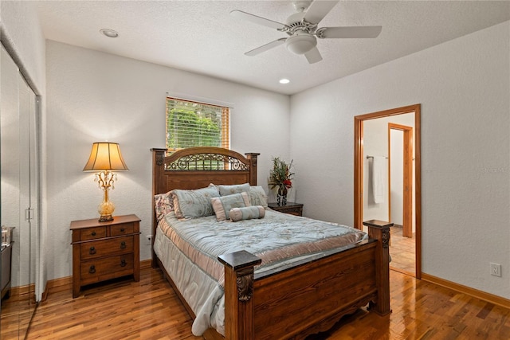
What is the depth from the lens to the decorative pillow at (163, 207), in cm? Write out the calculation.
Opposite edges: (157, 194), (158, 220)
True size across the view ≈ 33.2 cm
Size in pixels = √((158 − 157)² + (220 − 194)²) = 26 px
Focal length ≈ 260 px
Depth = focal length × true size ÷ size in pixels = 260 × 33.2 ÷ 26 = 332.0 cm
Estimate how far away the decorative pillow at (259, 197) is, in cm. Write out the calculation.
Opposite edges: (250, 186), (265, 208)
True size across the view ≈ 38.1 cm
Size in pixels = √((265 − 250)² + (208 − 186)²) = 27 px
Depth = focal length × true size ÷ size in pixels = 260 × 38.1 ÷ 27 = 366.9 cm
